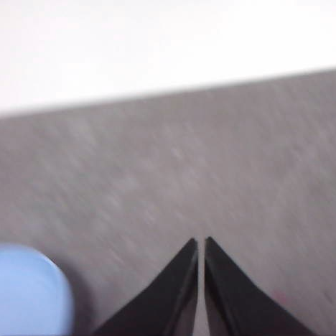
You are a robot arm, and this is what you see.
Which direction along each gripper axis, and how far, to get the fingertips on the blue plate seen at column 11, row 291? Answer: 176 millimetres to the left, 141 millimetres down, 137 millimetres forward
